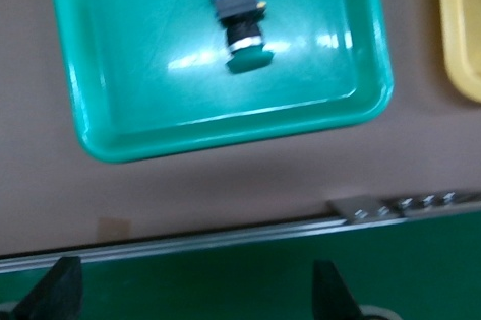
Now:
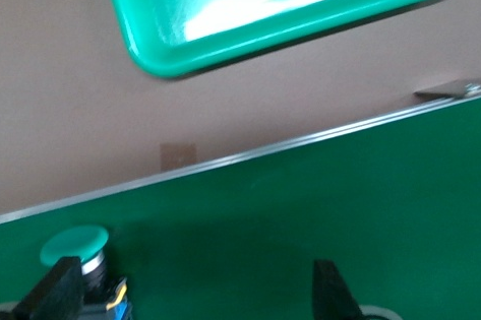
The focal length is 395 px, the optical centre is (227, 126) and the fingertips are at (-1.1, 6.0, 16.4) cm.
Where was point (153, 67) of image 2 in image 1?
[98, 153]
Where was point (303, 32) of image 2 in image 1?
[236, 139]
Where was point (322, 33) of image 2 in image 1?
[252, 141]
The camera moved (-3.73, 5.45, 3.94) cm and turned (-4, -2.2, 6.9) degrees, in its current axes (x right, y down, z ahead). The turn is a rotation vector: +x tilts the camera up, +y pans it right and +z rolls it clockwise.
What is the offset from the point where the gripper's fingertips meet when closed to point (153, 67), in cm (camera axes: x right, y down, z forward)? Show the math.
In image 1: (98, 153)
Lens distortion: small
Without the rotation = (98, 153) rotated by (4, 2.2, -6.9) degrees = (117, 139)
Shift in y = 139 − 67 = 72 px
Pixels from centre = 139 − 126 = 13 px
Depth = (focal length × move down − pixels from centre × move ahead) / shift = (395 × 5.45 − 13 × 3.94) / 72 = (2152.75 − 51.22) / 72 = 2101.53 / 72 = 29.2 cm
Right of the camera = (x − centre x) × depth / focal length = (153 − 227) × 29.2 / 395 = -5.5 cm
Down from the camera = (y − centre y) × depth / focal length = (67 − 126) × 29.2 / 395 = -4.4 cm
From the fingertips = (right, down, depth) − fingertips = (-5.5, -4.4, 29.2) − (-1.1, 6.0, 16.4) = (-4.4, -10.4, 12.8) cm
Is that point where the fingertips would close? no
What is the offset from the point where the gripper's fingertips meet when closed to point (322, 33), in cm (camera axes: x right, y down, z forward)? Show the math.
In image 1: (252, 141)
Lens distortion: small
Without the rotation = (252, 141) rotated by (4, 2.2, -6.9) degrees = (267, 109)
Shift in y = 109 − 33 = 76 px
Pixels from centre = 109 − 126 = -17 px
Depth = (focal length × move down − pixels from centre × move ahead) / shift = (395 × 5.45 − (-17) × 3.94) / 76 = (2152.75 − (-66.98)) / 76 = 2219.73 / 76 = 29.2 cm
Right of the camera = (x − centre x) × depth / focal length = (322 − 227) × 29.2 / 395 = 7.0 cm
Down from the camera = (y − centre y) × depth / focal length = (33 − 126) × 29.2 / 395 = -6.9 cm
From the fingertips = (right, down, depth) − fingertips = (7.0, -6.9, 29.2) − (-1.1, 6.0, 16.4) = (8.1, -12.9, 12.8) cm
Is that point where the fingertips would close? no
